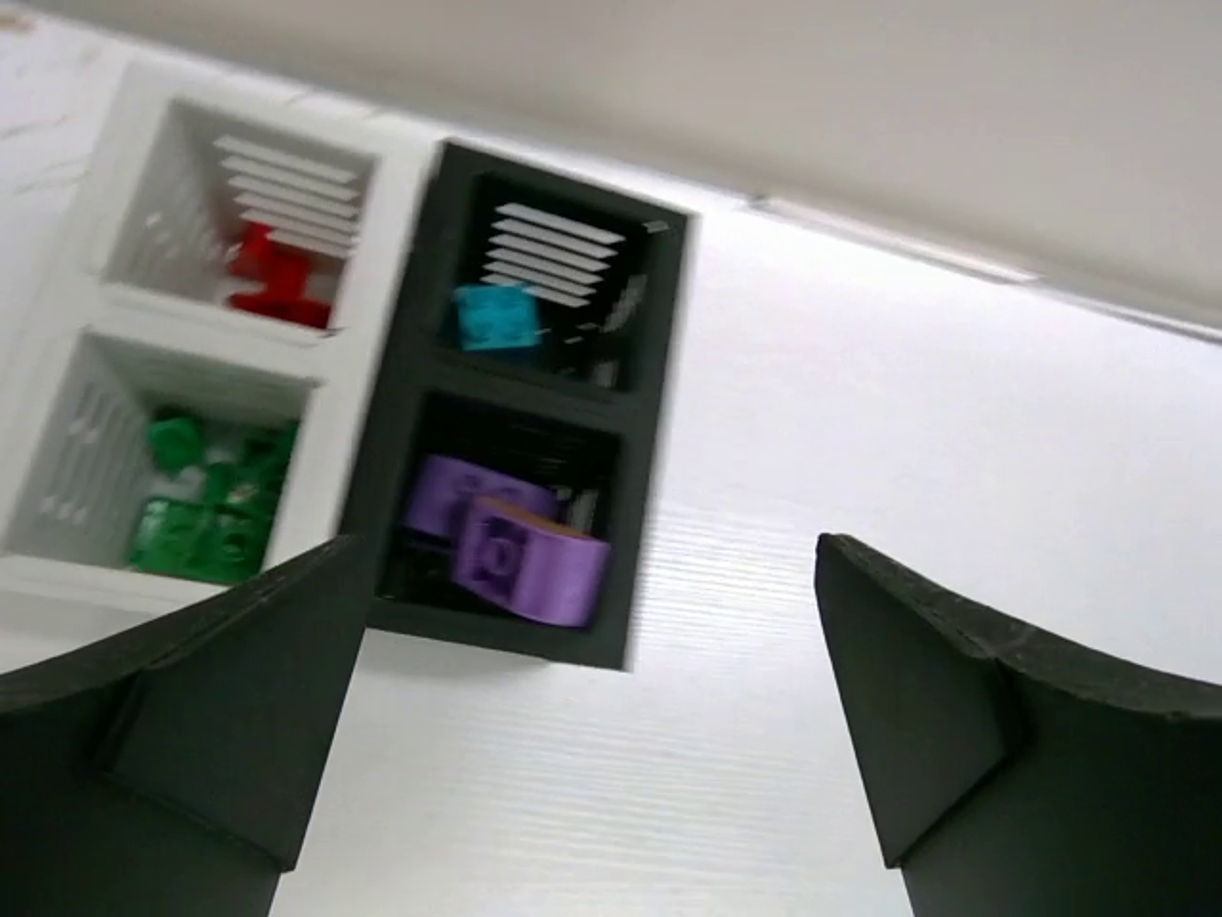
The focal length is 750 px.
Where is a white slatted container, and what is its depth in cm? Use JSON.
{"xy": [134, 333], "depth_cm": 24.5}
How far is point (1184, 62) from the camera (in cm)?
36.6
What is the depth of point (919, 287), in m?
0.505
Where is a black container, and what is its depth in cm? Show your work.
Pixel: (558, 415)
Edges: (473, 645), (557, 175)
Size in the image = √((557 - 473)² + (645 - 175)²) = 477 px
True size ≈ 18.5 cm
Distance = focal length · true size / size in the image = 750 · 18.5 / 477 = 29.1 cm
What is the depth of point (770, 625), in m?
0.421
